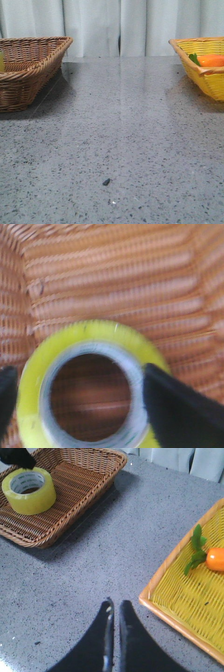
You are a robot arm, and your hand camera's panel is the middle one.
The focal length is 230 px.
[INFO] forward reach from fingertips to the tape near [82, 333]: 2.8in
